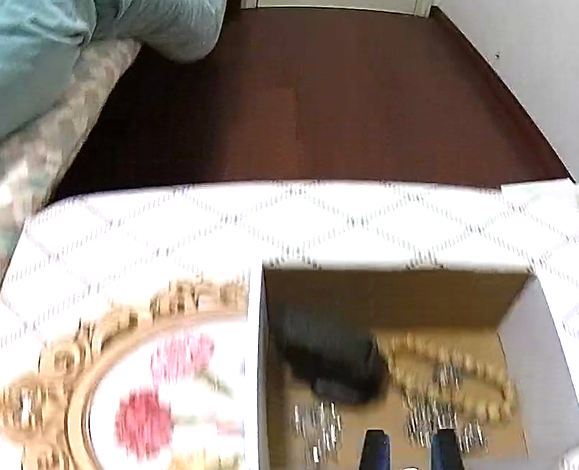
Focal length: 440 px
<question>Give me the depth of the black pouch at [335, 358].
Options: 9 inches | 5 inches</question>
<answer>9 inches</answer>
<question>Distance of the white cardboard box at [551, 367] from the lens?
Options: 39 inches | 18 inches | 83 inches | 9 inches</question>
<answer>9 inches</answer>
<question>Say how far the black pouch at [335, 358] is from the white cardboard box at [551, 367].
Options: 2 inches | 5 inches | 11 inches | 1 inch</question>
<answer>5 inches</answer>
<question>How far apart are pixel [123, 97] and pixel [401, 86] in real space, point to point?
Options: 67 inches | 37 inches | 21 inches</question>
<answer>37 inches</answer>
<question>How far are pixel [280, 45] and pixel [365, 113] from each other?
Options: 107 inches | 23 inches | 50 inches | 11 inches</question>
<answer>23 inches</answer>
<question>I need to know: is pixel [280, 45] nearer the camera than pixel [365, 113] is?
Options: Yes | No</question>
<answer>No</answer>
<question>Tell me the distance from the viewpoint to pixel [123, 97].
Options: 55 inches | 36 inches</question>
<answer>55 inches</answer>
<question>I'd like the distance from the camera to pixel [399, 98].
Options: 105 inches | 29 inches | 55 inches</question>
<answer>55 inches</answer>
